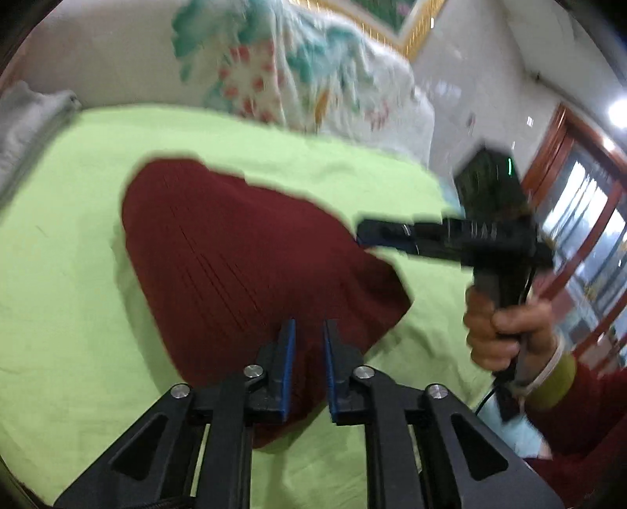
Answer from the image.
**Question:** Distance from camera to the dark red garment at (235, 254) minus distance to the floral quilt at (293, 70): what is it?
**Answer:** -0.313 meters.

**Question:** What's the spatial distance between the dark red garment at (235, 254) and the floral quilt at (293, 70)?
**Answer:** 0.577 meters.

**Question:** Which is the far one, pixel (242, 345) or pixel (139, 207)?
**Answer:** Pixel (139, 207).

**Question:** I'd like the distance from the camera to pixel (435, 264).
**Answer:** 0.422 meters.

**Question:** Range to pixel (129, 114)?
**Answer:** 0.313 meters.

